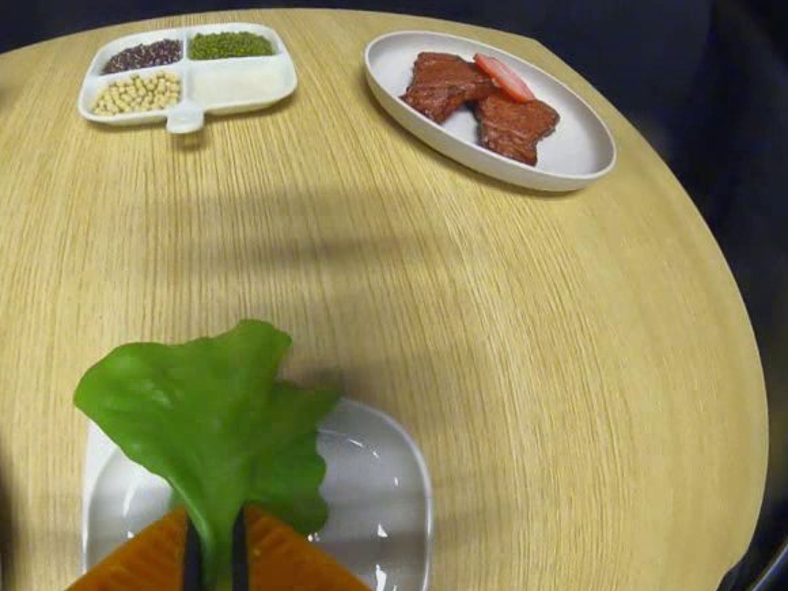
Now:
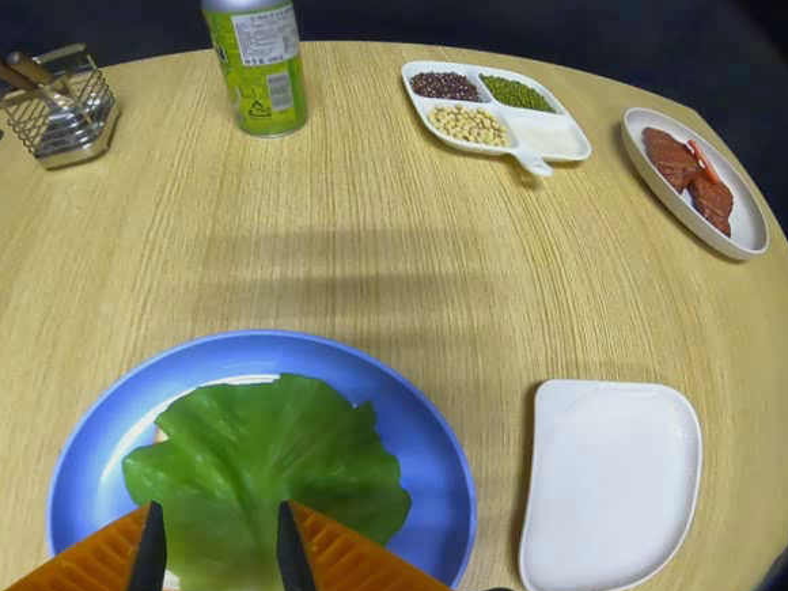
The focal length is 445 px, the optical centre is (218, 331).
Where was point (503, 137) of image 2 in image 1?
[177, 99]
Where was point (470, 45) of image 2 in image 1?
[230, 5]
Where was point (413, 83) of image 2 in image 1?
[107, 63]
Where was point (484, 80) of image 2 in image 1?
[195, 40]
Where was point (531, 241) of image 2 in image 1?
[163, 216]
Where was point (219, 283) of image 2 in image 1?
out of view
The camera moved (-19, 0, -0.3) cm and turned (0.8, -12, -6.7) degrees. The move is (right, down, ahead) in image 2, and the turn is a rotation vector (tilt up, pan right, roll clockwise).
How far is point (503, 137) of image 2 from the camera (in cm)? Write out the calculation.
In image 1: (177, 99)
Lens distortion: too large to triangulate
Estimated depth ≈ 27.8 cm
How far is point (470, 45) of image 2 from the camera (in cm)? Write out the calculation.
In image 1: (230, 5)
Lens distortion: too large to triangulate
Estimated depth ≈ 40.2 cm
